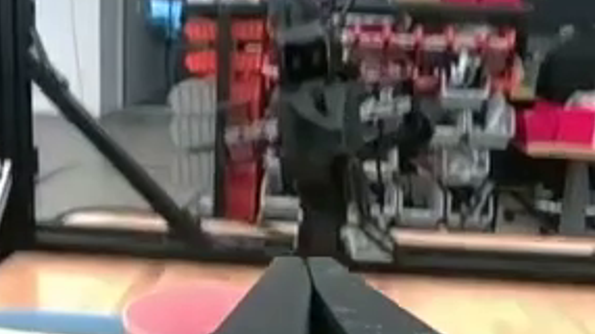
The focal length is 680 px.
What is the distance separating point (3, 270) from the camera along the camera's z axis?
73.0 centimetres

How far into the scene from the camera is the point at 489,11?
7.543 ft

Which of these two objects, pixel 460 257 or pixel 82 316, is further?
pixel 460 257

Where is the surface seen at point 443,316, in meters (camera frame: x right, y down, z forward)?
(0.141, 0.147, 0.677)

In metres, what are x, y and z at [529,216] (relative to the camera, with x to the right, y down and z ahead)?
(0.902, 0.194, 2.745)

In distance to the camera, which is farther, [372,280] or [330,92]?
[372,280]

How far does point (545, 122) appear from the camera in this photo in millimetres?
2353

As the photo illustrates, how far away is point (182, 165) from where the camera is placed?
112.81 inches

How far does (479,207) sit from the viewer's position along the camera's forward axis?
2.413 m

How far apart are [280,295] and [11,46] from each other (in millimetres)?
746

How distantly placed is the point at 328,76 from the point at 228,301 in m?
0.284

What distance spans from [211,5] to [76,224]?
2026mm

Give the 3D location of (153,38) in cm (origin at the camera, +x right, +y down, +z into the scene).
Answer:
(-105.2, -92.9, 481.0)

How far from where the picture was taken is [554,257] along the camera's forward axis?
830mm

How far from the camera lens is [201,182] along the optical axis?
2795mm

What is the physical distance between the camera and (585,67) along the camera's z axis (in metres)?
2.730

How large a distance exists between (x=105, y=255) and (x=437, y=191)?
175.9 cm

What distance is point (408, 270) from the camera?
78.8cm

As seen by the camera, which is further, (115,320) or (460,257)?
(460,257)

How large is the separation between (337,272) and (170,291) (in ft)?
1.083

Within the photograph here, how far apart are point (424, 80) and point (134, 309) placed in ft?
6.745
